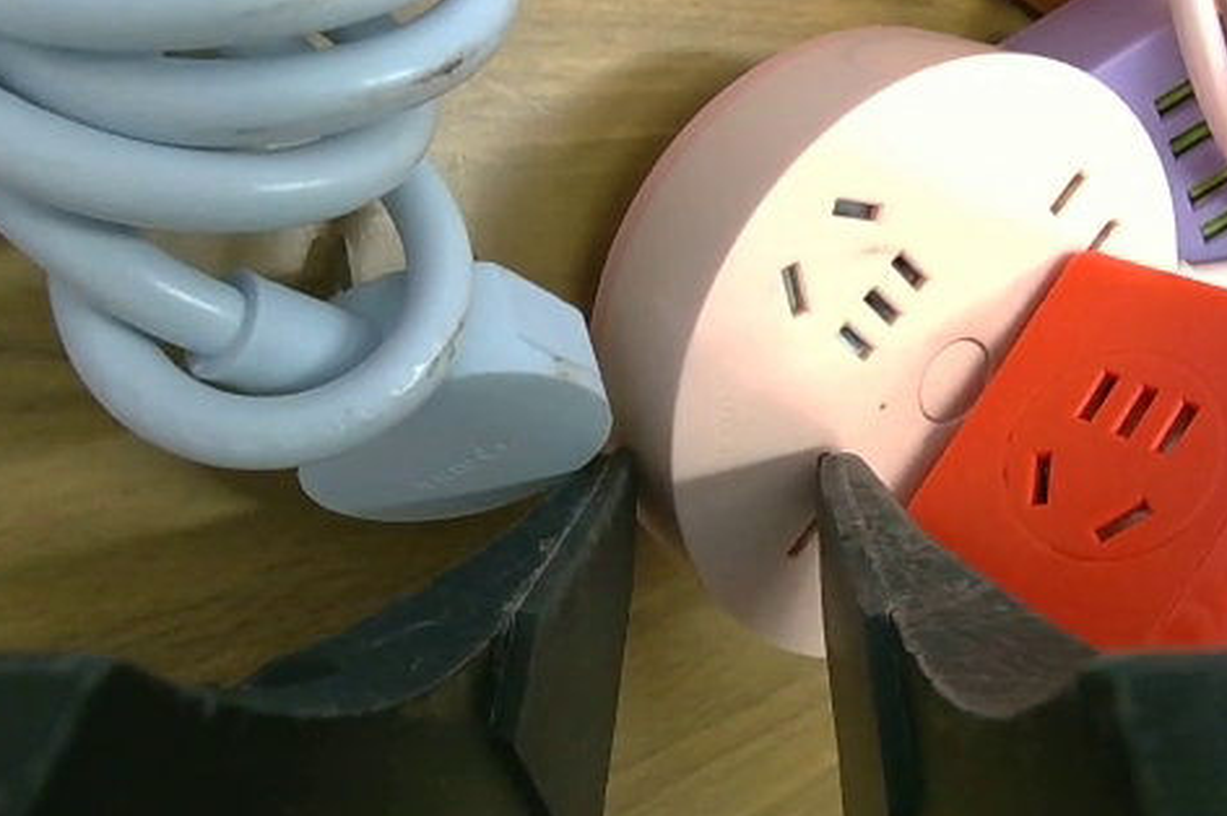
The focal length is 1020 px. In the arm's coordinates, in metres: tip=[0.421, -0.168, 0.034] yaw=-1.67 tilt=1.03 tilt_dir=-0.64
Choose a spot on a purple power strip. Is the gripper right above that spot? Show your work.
Purple power strip: pixel (1111, 32)
Where the gripper would land: (723, 468)
Gap right in the picture ≈ 0.080 m
Gap up in the picture ≈ 0.073 m
Picture right, in the arm's axes = (cos(yaw), sin(yaw)) = (cos(-1.67), sin(-1.67)) = (-0.099, -0.995)
Picture up, in the arm's axes = (-sin(yaw), cos(yaw)) = (0.995, -0.099)
Move = gap right × picture right + gap up × picture up = 0.080 × (-0.099, -0.995) + 0.073 × (0.995, -0.099) = (0.065, -0.087) m
Goal = tip + move = (0.421, -0.168) + (0.065, -0.087) = (0.486, -0.255) m
Length of the move = √(0.065² + (-0.087)²) = 0.109 m
Lined up (within 0.02 m)? 0.109 ≥ 0.02, so no
